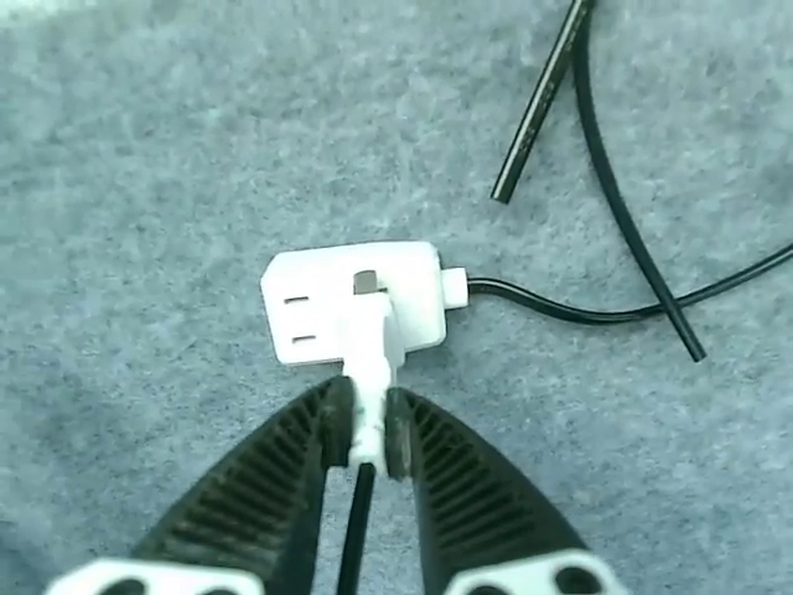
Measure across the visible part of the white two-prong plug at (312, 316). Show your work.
Actual span: about 4.3 cm
Endpoints: (262, 291), (403, 361)
Span in the image = sqrt((403 - 262)^2 + (361 - 291)^2) = 157 px
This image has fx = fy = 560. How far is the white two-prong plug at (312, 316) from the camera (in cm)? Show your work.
Depth = focal length * actual span / span in the image = 560 * 4.3 / 157 = 15.3 cm
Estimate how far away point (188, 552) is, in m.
0.079
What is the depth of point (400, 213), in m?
0.160
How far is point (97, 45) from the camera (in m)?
0.144
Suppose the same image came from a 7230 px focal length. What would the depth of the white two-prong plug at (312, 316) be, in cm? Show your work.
Depth = focal length * actual span / span in the image = 7230 * 4.3 / 157 = 198.0 cm
